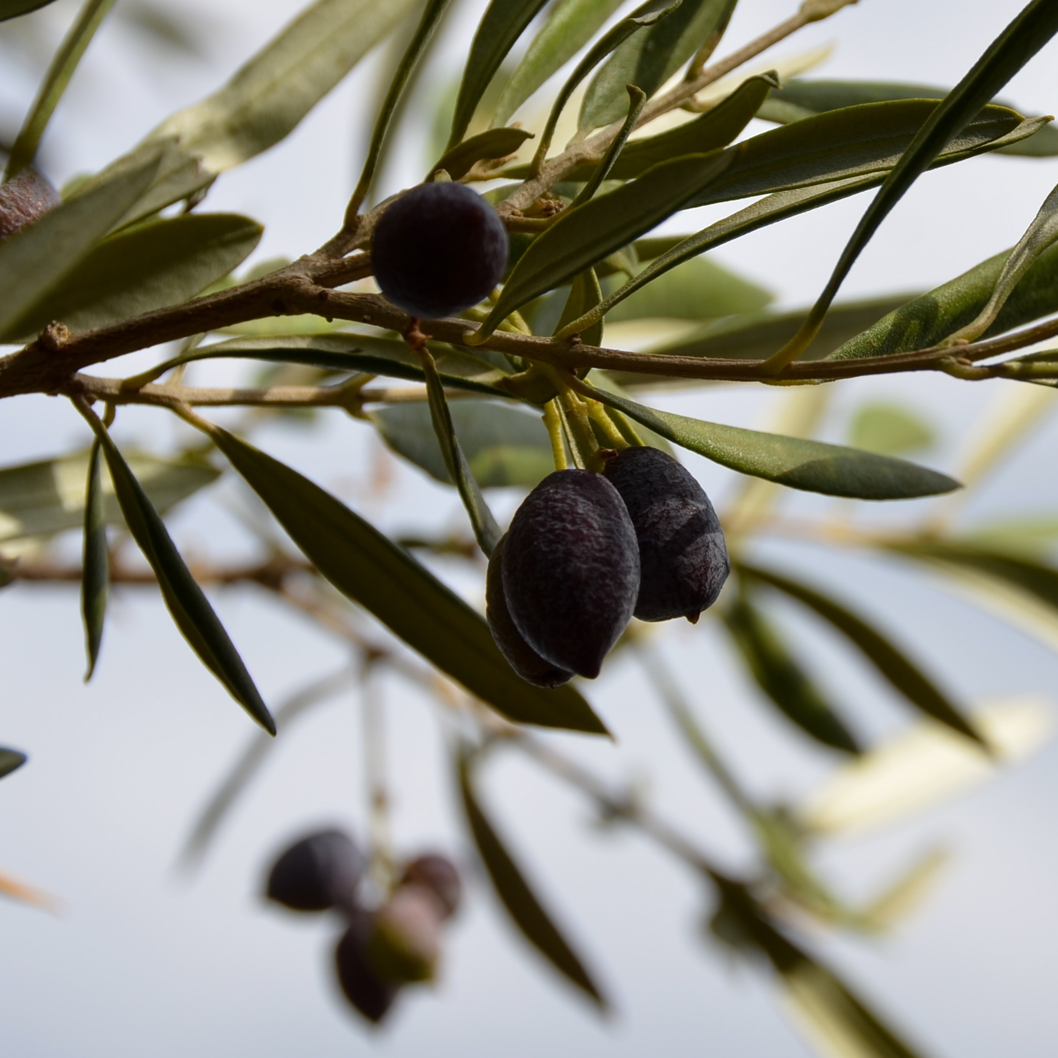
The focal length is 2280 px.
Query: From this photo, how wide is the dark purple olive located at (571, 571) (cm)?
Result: 1.3 cm
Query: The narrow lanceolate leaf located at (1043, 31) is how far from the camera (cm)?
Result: 21.2 cm
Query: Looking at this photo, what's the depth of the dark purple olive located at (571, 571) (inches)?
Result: 8.2 in
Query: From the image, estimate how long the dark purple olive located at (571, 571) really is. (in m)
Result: 0.019 m
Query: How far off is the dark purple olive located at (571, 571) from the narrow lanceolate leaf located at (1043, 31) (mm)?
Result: 66 mm
